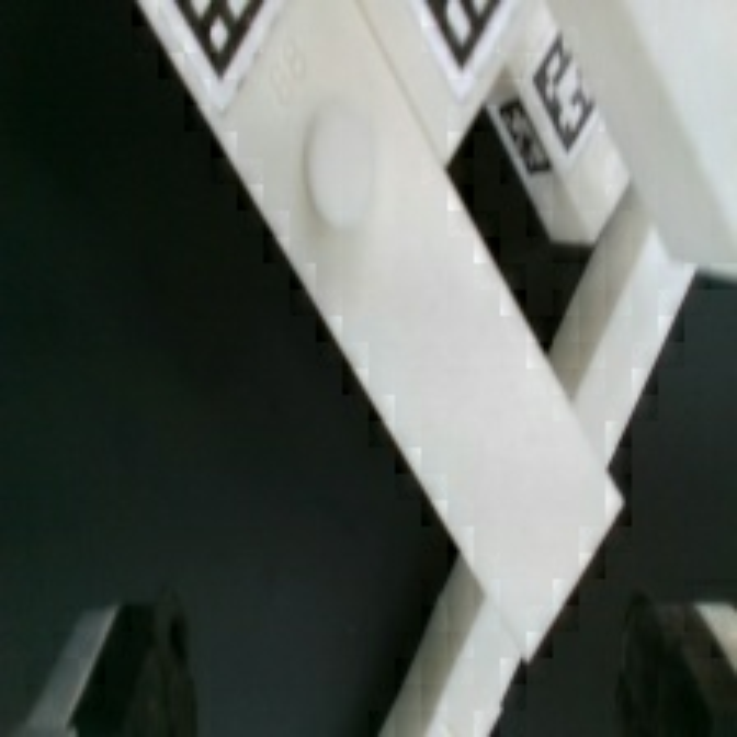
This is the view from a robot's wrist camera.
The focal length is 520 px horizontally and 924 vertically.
The spot at (518, 225) is at a depth of 21.2 centimeters.
In camera coordinates, the spot at (475, 396) has a depth of 11.4 centimeters.
Between the spot at (93, 50) and the spot at (386, 126), the nearer to the camera turns out to be the spot at (386, 126).
